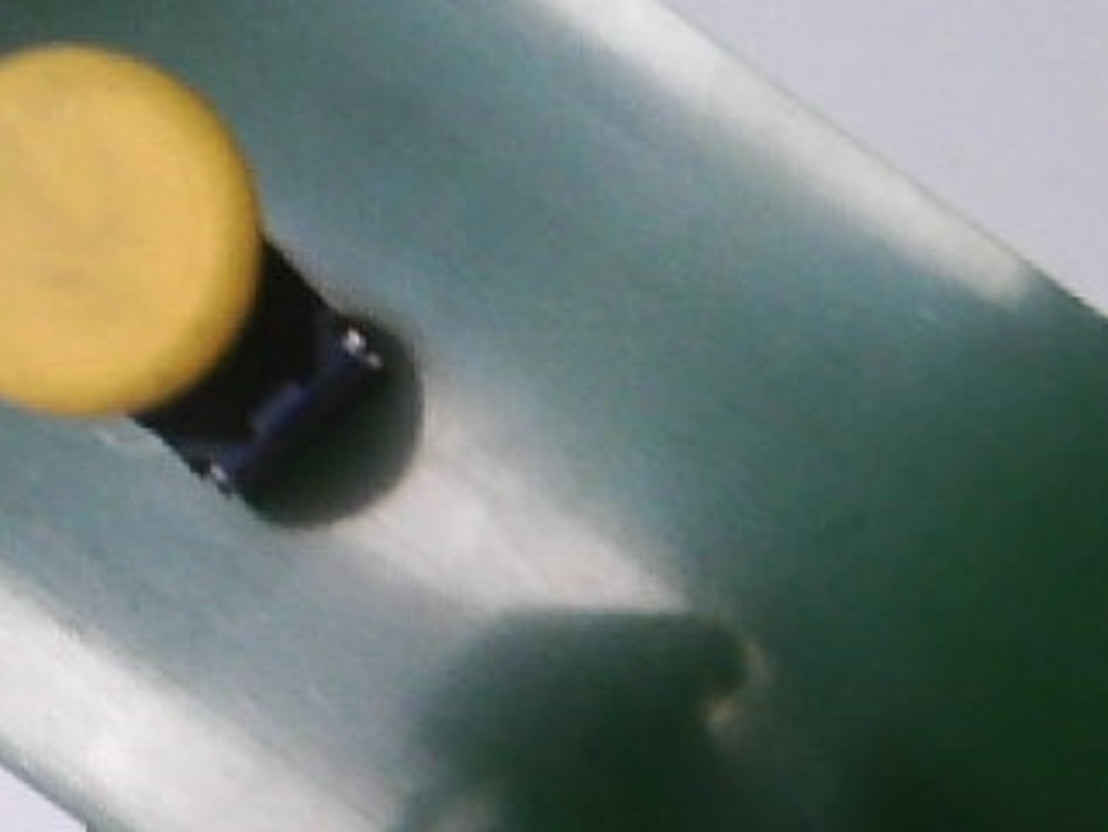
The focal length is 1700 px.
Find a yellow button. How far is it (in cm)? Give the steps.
Location: (74, 195)
Endpoints: (77, 46), (77, 412)
Size in the image = 412 - 46 = 366 px
Physical size ≈ 3.8 cm
Depth = focal length * physical size / size in the image = 1700 * 3.8 / 366 = 17.7 cm
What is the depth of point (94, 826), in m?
0.253
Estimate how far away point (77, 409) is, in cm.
18.0
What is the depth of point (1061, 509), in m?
0.250
